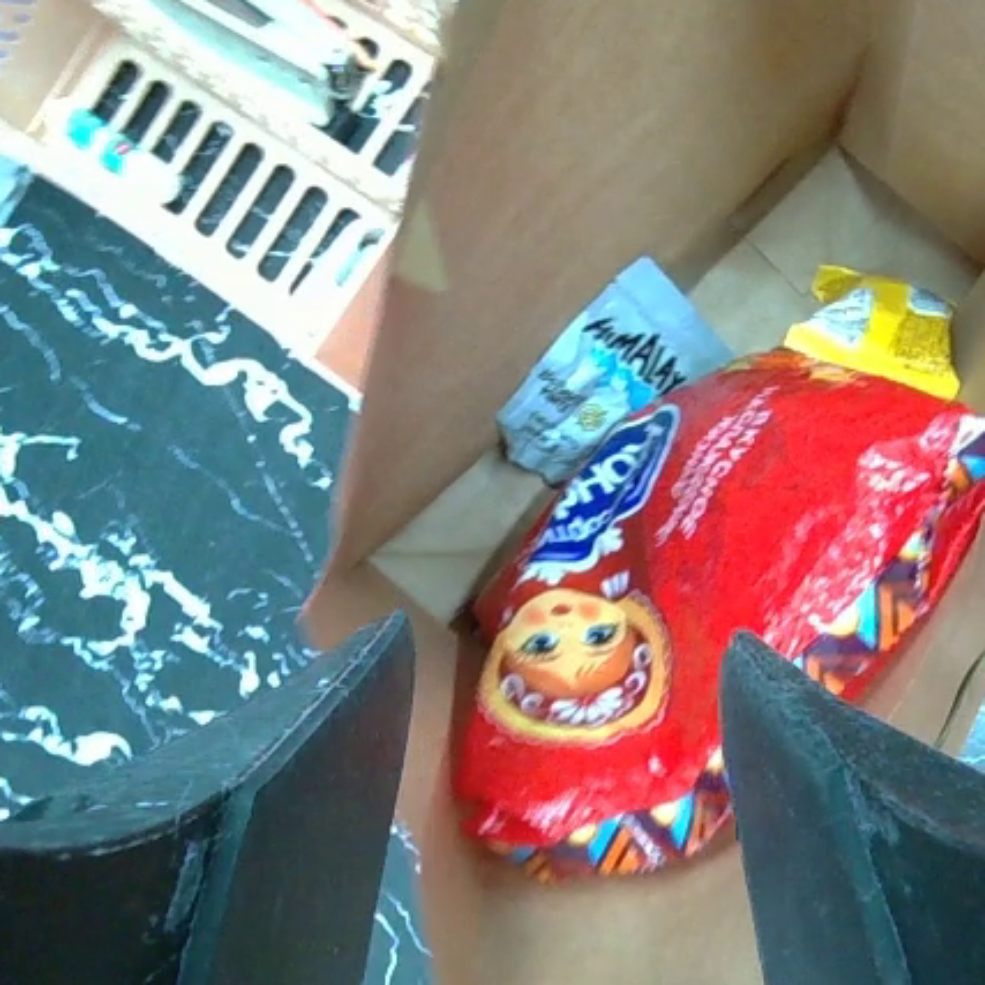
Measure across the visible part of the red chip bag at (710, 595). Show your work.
Actual size ≈ 17.8 cm
Endpoints: (505, 854), (882, 379)
Size in pixels = sqrt((882 - 505)^2 + (854 - 379)^2) = 606 px
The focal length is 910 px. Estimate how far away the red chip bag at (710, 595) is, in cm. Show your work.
Depth = focal length * actual size / size in pixels = 910 * 17.8 / 606 = 26.7 cm
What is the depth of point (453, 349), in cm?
32.3
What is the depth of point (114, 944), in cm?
5.6
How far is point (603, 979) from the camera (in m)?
0.228
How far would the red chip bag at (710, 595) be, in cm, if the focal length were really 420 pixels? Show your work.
Depth = focal length * actual size / size in pixels = 420 * 17.8 / 606 = 12.3 cm
